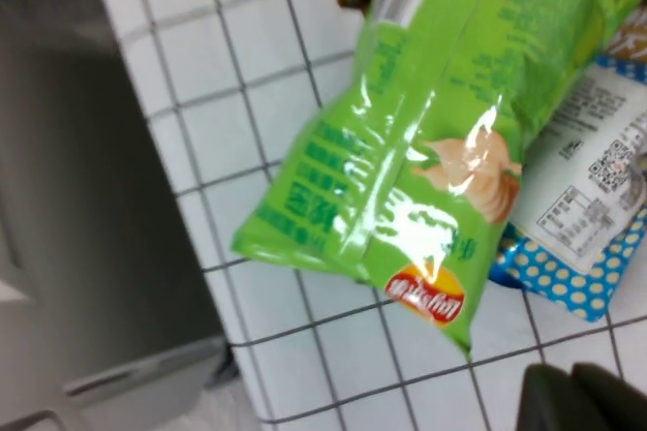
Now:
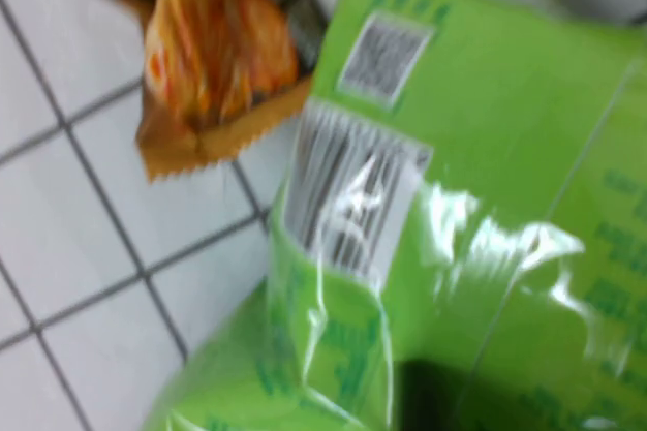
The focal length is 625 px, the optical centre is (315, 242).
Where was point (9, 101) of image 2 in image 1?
out of view
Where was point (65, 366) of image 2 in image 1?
[255, 110]
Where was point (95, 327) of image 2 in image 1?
[276, 91]
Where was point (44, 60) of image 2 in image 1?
out of view
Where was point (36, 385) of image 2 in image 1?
[237, 118]
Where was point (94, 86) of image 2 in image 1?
out of view
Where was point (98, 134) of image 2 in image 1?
out of view
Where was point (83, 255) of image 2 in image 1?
[278, 52]
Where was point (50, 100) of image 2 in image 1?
out of view
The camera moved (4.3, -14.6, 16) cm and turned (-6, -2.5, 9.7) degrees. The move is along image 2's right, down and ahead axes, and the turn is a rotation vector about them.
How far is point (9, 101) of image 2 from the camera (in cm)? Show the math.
In image 1: out of view, so can't triangulate
Estimated depth ≈ 18.3 cm
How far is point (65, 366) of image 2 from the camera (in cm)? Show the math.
In image 1: (255, 110)
Lens distortion: small
Without the rotation = (255, 110) rotated by (6, 2.5, -9.7) degrees = (254, 51)
Disparity in y = 51 − 366 = -315 px
Pixels from centre = 51 − 242 = -191 px
Depth = (focal length × move down − pixels from centre × move ahead) / disparity = (625 × (-14.6) − (-191) × 16) / (-315) = (-9125 − (-3056)) / (-315) = -6069 / (-315) = 19.3 cm
